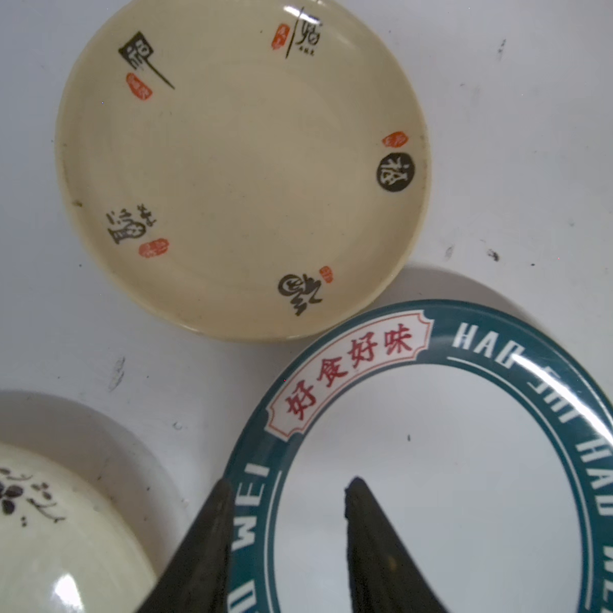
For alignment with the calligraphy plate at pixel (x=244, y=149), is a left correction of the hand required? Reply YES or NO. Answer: YES
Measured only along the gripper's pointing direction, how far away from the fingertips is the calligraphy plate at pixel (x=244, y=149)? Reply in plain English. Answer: The forward distance from the fingertips along the gripper's axis to the calligraphy plate at pixel (x=244, y=149) is 104 millimeters.
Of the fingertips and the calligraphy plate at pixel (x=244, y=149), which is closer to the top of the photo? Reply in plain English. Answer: The calligraphy plate at pixel (x=244, y=149) is closer to the top edge than the fingertips.
